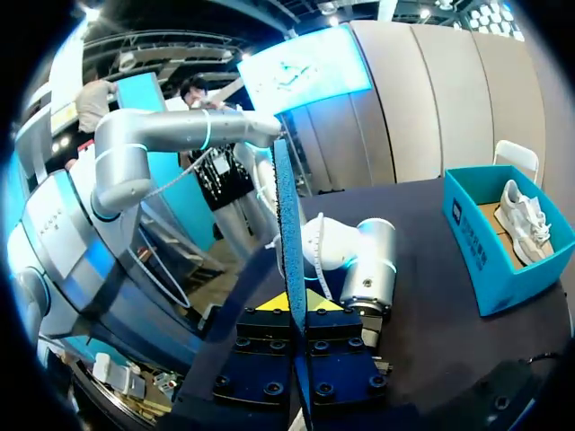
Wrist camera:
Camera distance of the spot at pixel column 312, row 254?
Maybe 31.1cm.
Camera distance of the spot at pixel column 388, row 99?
Maybe 127.2cm.
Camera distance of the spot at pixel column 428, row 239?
Maybe 42.2cm.
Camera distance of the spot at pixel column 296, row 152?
Maybe 208.7cm.
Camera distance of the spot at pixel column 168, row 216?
Maybe 176.5cm.
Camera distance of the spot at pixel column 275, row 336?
Maybe 7.4cm.
